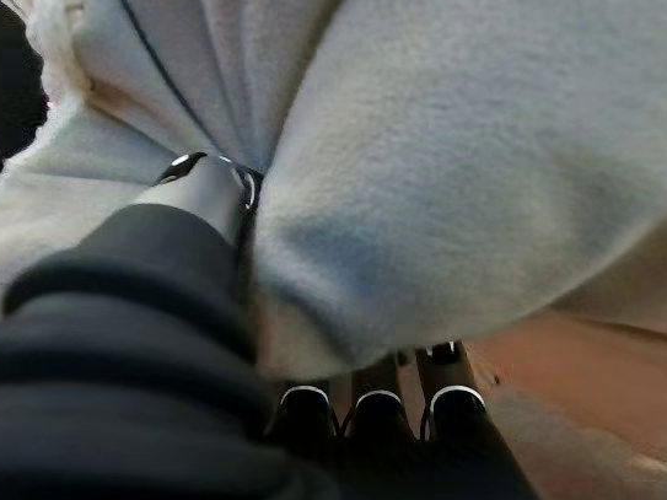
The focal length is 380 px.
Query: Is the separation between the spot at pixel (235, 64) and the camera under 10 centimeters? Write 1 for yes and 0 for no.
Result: 1
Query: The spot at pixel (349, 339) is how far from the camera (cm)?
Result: 7.6 centimeters
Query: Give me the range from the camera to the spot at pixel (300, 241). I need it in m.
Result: 0.071 meters
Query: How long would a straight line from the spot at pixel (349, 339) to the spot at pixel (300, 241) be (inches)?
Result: 0.9 inches
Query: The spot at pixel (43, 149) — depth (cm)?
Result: 9.7 centimeters
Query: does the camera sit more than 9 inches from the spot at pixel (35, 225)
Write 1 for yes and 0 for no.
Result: 0
